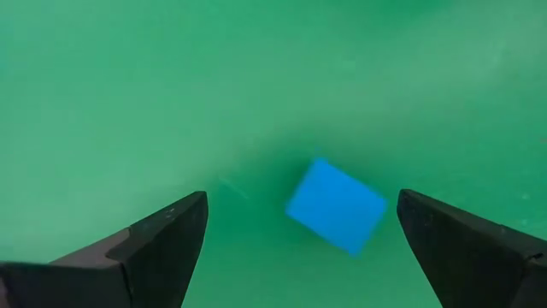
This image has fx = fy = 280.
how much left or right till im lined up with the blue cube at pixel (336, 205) Right 1.3 cm.
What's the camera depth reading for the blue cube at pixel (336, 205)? Approx. 10.5 cm.
